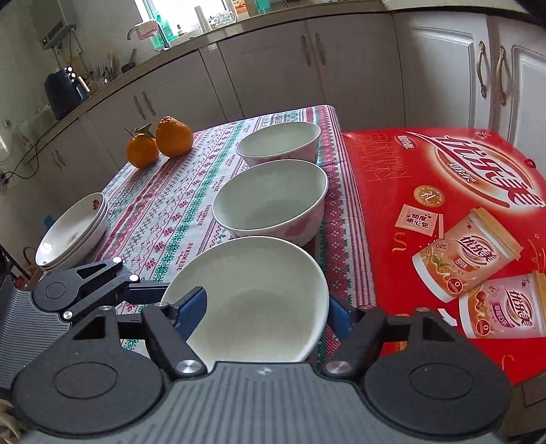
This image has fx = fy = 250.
What distance separates the spot at (x=225, y=153) from the spot at (x=479, y=250)? I need it in millimetres.
428 mm
Does the spot at (x=248, y=109) lie farther from the camera than the spot at (x=225, y=153)? (Y/N)
Y
What is the Euclidean distance between the spot at (x=347, y=76) and the spot at (x=248, y=109)? I need it in millimetres.
470 mm
Tell which is farther away: the spot at (x=347, y=76) or the spot at (x=454, y=121).
The spot at (x=347, y=76)
Checking: how far is the spot at (x=473, y=241) from my camera right now? I need it in millimetres.
192 mm
What's the depth of the spot at (x=479, y=250) in this frame? I need it in millimetres.
184 mm
Checking: how far is the spot at (x=402, y=82) from my camera right now? I need it in millimetres.
864 mm
